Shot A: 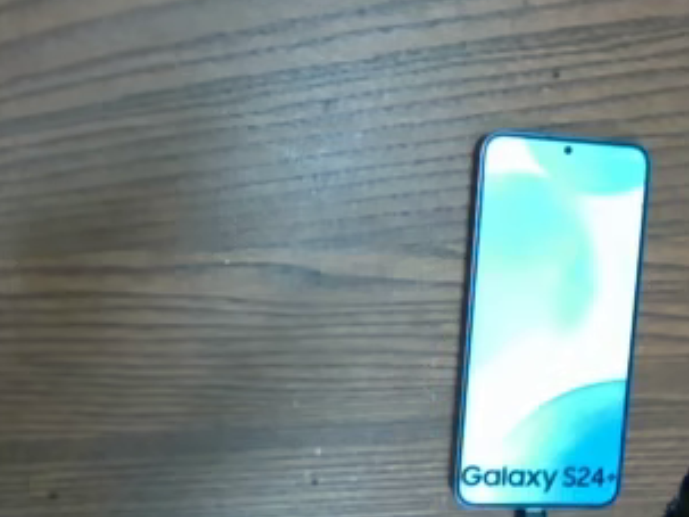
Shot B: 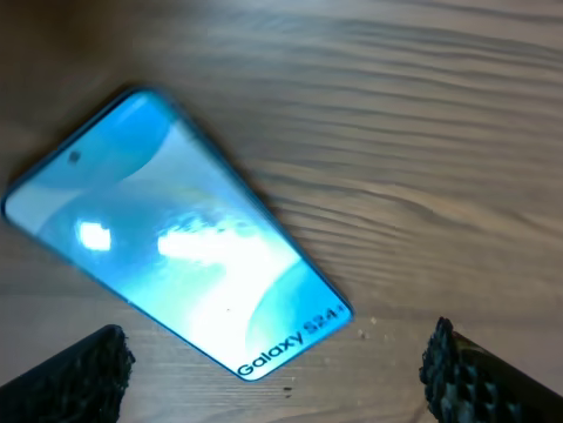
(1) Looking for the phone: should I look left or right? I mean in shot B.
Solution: Left.
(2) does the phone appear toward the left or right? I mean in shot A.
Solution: Right.
